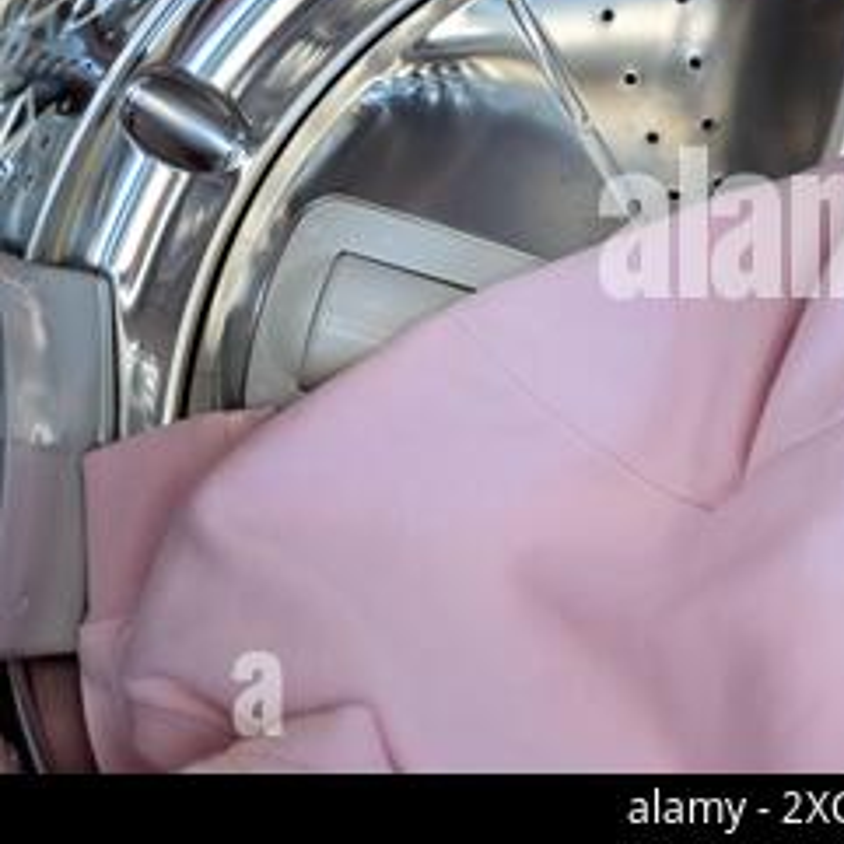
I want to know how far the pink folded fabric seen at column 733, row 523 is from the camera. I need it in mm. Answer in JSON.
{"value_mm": 848}
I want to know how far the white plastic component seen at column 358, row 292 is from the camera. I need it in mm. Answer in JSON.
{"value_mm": 914}
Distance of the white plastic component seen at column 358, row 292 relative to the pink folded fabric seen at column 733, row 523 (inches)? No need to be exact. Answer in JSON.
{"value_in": 6}
